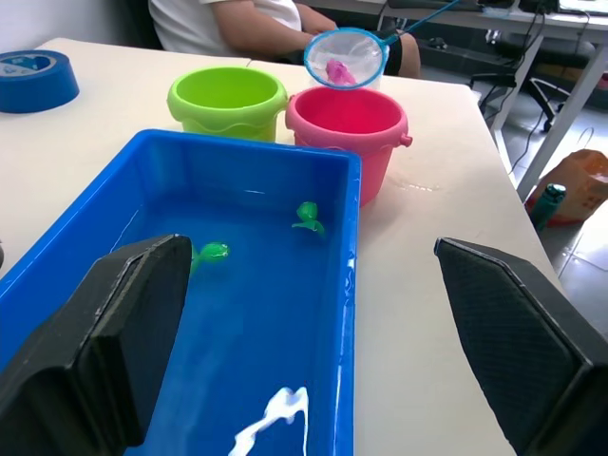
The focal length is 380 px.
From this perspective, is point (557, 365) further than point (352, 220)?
No

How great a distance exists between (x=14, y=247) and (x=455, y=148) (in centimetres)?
47.8

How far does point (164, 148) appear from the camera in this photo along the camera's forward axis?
1.027ft

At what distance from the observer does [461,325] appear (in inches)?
3.50

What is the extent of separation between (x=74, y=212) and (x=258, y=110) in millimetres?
174

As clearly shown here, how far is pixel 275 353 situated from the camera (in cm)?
22.9

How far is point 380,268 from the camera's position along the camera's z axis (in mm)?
308

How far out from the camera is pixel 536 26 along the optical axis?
111.5 centimetres

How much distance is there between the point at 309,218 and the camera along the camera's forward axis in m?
0.317

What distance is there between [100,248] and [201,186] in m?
0.100

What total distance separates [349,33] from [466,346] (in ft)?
1.169

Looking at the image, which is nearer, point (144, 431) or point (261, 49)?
point (144, 431)

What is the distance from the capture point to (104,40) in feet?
2.730

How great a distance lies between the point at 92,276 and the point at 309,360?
0.180 metres

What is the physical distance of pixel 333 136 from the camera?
1.003 ft

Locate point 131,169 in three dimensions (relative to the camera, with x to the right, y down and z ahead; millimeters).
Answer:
(-130, -44, 288)

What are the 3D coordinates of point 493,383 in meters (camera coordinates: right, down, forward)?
(0.039, 0.031, 0.075)

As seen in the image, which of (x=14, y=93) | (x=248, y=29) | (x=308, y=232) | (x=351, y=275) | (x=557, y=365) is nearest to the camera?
(x=557, y=365)

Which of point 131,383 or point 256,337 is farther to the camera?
point 256,337

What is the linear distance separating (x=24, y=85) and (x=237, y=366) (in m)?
0.485

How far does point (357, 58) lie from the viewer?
0.369m

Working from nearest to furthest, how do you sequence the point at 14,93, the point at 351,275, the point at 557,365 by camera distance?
1. the point at 557,365
2. the point at 351,275
3. the point at 14,93

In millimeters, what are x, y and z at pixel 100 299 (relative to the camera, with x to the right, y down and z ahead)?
(-33, 12, 62)
